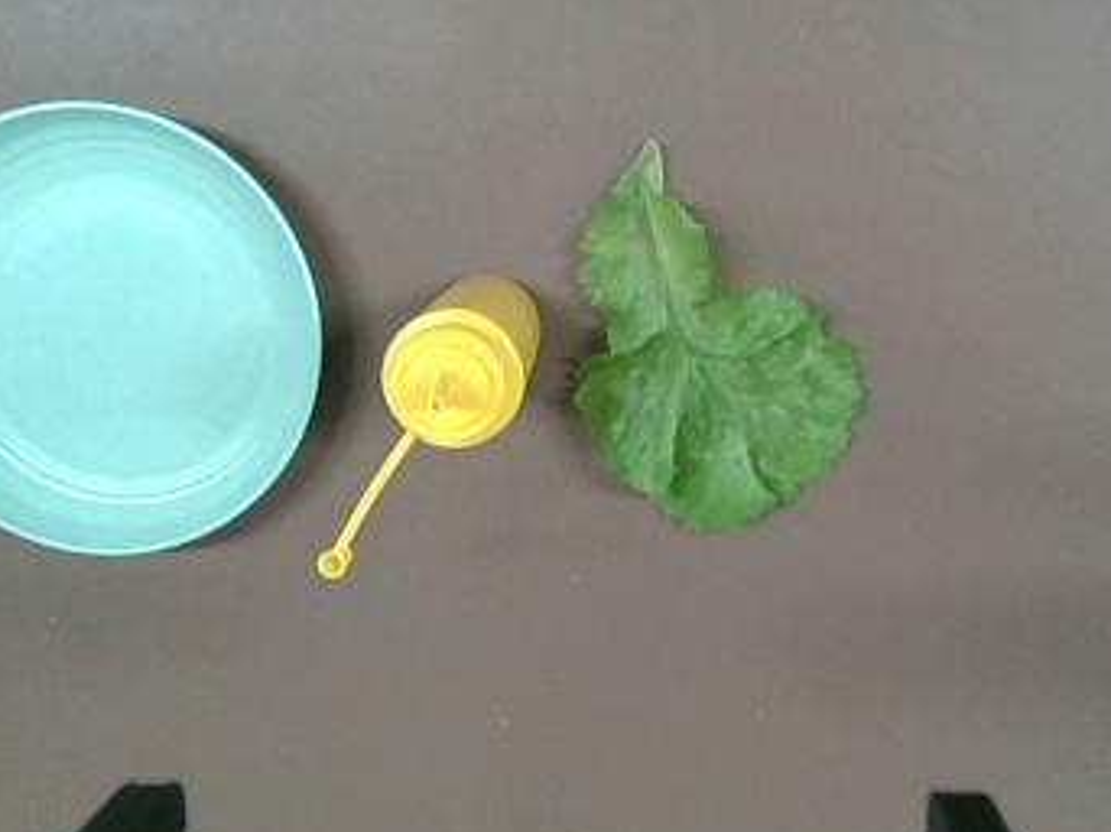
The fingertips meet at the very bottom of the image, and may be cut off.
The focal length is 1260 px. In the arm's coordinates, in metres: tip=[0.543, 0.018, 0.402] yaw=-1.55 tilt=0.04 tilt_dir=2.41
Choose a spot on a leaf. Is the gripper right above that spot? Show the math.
Leaf: pixel (719, 404)
Going straight down, the gripper lands at: (641, 372)
Gap right in the image ≈ 0.034 m
Gap up in the image ≈ -0.016 m
Image right, in the arm's axes = (cos(yaw), sin(yaw)) = (cos(-1.55), sin(-1.55)) = (0.021, -1.000)
Image up, in the arm's axes = (-sin(yaw), cos(yaw)) = (1.000, 0.021)
Move = gap right × image right + gap up × image up = 0.034 × (0.021, -1.000) + (-0.016) × (1.000, 0.021) = (-0.015, -0.034) m
Goal = tip + move = (0.543, 0.018) + (-0.015, -0.034) = (0.528, -0.016) m
Length of the move = √((-0.015)² + (-0.034)²) = 0.037 m
Lined up (within 0.02 m)? 0.037 ≥ 0.02, so no
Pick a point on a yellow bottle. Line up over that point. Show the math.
Yellow bottle: pixel (459, 365)
Going straight down, the gripper lands at: (641, 372)
Gap right in the image ≈ -0.056 m
Gap up in the image ≈ 0.023 m
Image right, in the arm's axes = (cos(yaw), sin(yaw)) = (cos(-1.55), sin(-1.55)) = (0.021, -1.000)
Image up, in the arm's axes = (-sin(yaw), cos(yaw)) = (1.000, 0.021)
Move = gap right × image right + gap up × image up = -0.056 × (0.021, -1.000) + 0.023 × (1.000, 0.021) = (0.022, 0.056) m
Goal = tip + move = (0.543, 0.018) + (0.022, 0.056) = (0.565, 0.074) m
Length of the move = √(0.022² + 0.056²) = 0.060 m
Lined up already (within 0.02 m)? 0.060 ≥ 0.02, so no
